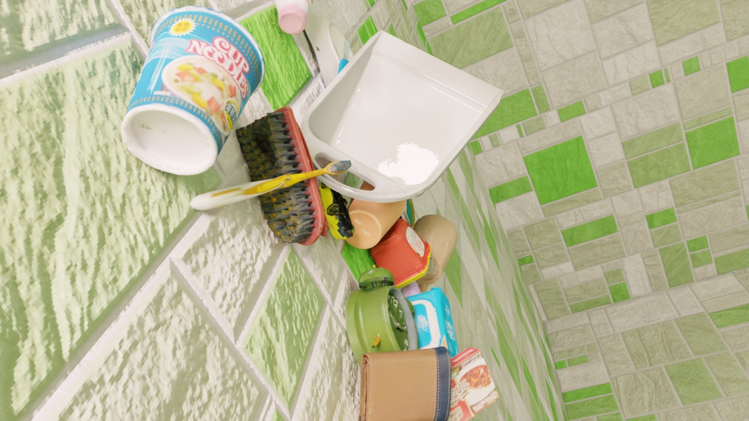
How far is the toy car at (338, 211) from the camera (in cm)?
70.4
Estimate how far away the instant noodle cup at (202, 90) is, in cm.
43.0
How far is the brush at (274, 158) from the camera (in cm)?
57.6
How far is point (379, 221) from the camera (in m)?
0.745
